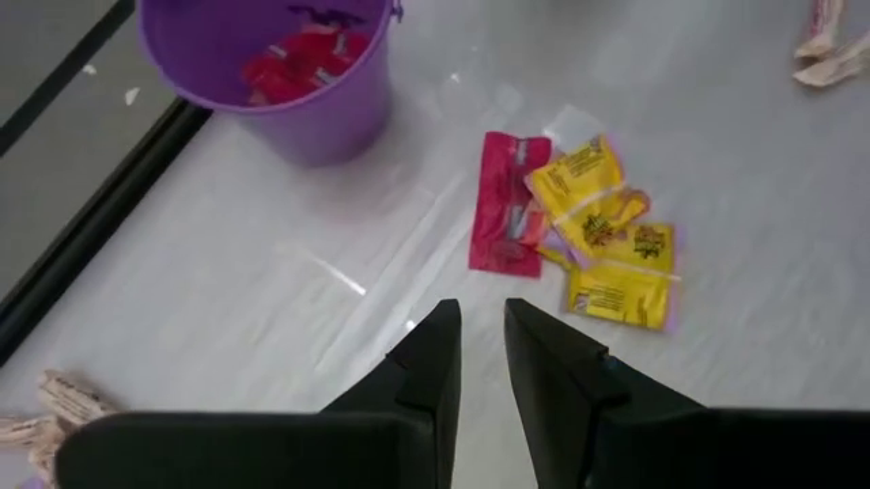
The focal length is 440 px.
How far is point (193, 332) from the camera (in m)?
0.327
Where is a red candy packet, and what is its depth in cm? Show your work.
Location: (509, 222)
Endpoints: (504, 273), (519, 139)
Apparent size = √((519 − 504)² + (273 − 139)²) = 135 px
True size ≈ 10.7 cm
Depth = focal length × true size ÷ apparent size = 440 × 10.7 ÷ 135 = 34.9 cm
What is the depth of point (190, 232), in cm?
34.3
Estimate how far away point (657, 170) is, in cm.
34.0
